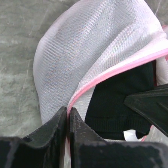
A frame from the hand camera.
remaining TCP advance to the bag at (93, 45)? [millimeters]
56 millimeters

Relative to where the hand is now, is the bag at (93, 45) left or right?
right

